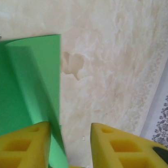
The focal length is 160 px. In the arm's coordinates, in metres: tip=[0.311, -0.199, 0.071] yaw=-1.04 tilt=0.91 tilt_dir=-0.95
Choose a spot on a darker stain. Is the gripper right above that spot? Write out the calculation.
Darker stain: at (72, 64)
Spot straight below the gripper: (15, 98)
Offset right in the picture ≈ 0.072 m
Offset up in the picture ≈ 0.010 m
Picture right, in the arm's axes = (cos(yaw), sin(yaw)) = (cos(-1.04), sin(-1.04)) = (0.506, -0.862)
Picture up, in the arm's axes = (-sin(yaw), cos(yaw)) = (0.862, 0.506)
Move = offset right × picture right + offset up × picture up = 0.072 × (0.506, -0.862) + 0.010 × (0.862, 0.506) = (0.045, -0.057) m
Target = tip + move = (0.311, -0.199) + (0.045, -0.057) = (0.356, -0.256) m
Distance to move = √(0.045² + (-0.057)²) = 0.073 m
Lined up (within 0.02 m)? 0.073 ≥ 0.02, so no
